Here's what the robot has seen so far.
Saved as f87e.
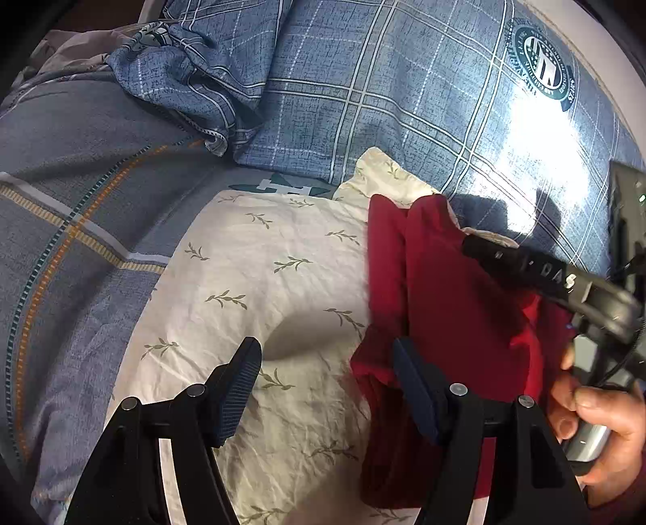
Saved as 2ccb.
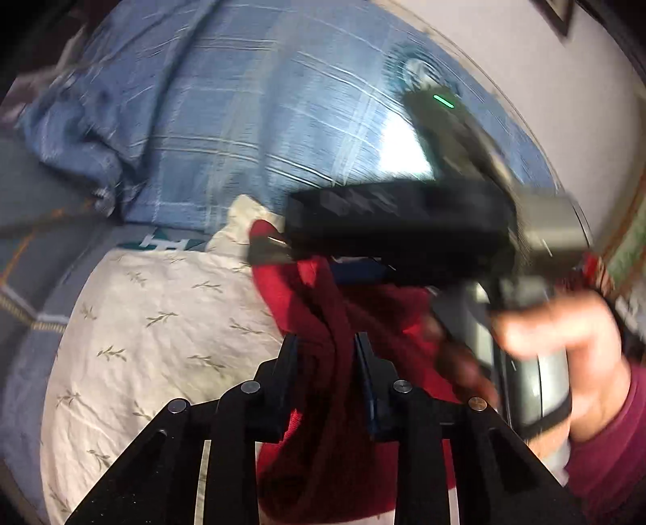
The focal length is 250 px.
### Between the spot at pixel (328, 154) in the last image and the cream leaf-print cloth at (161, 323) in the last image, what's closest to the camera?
cream leaf-print cloth at (161, 323) in the last image

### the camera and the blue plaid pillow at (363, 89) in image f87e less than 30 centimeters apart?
Yes

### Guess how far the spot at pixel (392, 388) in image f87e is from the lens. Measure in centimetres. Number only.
12

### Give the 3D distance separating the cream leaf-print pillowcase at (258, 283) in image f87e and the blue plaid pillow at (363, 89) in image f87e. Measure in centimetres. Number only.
22

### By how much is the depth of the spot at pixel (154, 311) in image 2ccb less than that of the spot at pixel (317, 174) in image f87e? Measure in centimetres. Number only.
12

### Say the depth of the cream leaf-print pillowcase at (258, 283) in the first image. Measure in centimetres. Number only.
14

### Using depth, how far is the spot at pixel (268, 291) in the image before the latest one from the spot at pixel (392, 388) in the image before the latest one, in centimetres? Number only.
9

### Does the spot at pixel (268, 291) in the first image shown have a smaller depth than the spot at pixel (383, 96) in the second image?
Yes

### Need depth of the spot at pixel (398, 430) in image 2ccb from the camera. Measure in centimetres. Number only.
7

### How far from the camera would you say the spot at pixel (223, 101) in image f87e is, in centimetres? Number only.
19

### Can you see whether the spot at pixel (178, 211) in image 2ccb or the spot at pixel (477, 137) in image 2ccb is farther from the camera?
spot at pixel (178, 211) in image 2ccb

